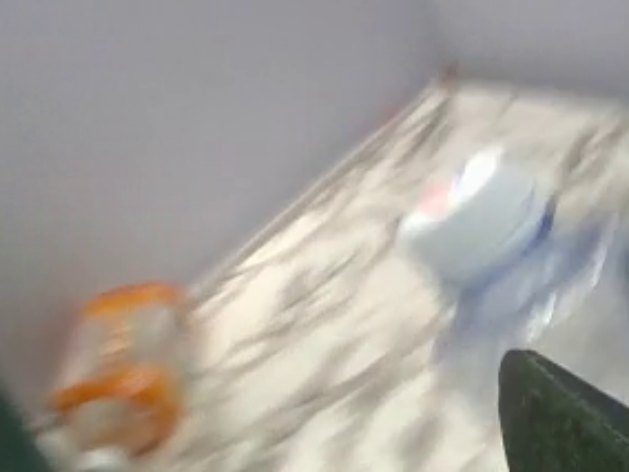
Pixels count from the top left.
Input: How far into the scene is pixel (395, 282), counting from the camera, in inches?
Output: 29.5 inches
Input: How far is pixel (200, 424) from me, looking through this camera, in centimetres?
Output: 69.4 centimetres
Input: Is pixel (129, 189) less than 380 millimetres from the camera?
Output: no
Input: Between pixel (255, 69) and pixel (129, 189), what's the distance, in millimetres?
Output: 180 millimetres
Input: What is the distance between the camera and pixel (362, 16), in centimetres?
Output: 95.6 centimetres
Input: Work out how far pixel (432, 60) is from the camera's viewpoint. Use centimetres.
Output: 105.2 centimetres
